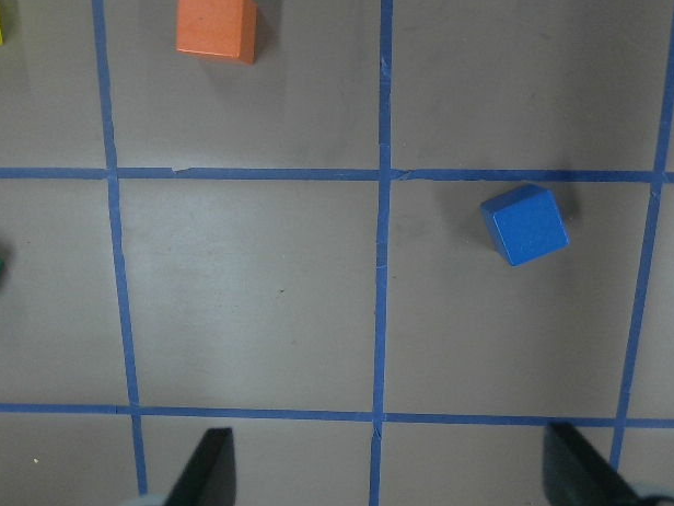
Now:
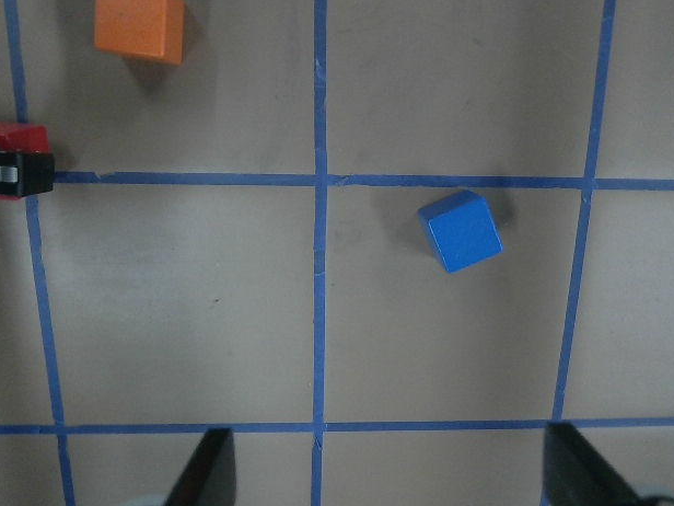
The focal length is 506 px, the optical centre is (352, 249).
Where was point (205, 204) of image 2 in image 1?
[273, 198]
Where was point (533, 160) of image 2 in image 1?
[600, 153]
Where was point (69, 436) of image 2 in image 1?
[142, 417]
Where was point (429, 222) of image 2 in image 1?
[493, 216]
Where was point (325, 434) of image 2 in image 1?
[384, 424]
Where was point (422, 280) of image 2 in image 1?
[484, 274]
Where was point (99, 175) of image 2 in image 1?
[175, 171]
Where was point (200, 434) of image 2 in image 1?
[264, 420]
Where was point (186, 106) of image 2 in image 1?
[257, 104]
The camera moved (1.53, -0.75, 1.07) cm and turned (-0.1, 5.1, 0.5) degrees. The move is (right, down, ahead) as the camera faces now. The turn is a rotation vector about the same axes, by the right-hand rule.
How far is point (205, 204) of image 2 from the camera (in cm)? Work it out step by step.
In image 1: (273, 198)
Lens distortion: small
Corrected for the turn = (273, 198) rotated by (0.1, -5.1, -0.5) degrees = (226, 197)
Parallax in x = 226 − 205 = 21 px
Pixels from centre = 226 − 352 = -126 px
Depth = (focal length × move right − pixels from centre × move ahead) / parallax = (506 × 1.53 − (-126) × 1.07) / 21 = (774.18 − (-134.82)) / 21 = 909 / 21 = 43.3 cm
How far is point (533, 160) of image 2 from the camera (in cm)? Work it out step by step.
In image 1: (600, 153)
Lens distortion: small
Corrected for the turn = (600, 153) rotated by (0.1, -5.1, -0.5) degrees = (546, 154)
Parallax in x = 546 − 533 = 13 px
Pixels from centre = 546 − 352 = 194 px
Depth = (focal length × move right − pixels from centre × move ahead) / parallax = (506 × 1.53 − 194 × 1.07) / 13 = (774.18 − 207.58) / 13 = 566.6 / 13 = 43.6 cm
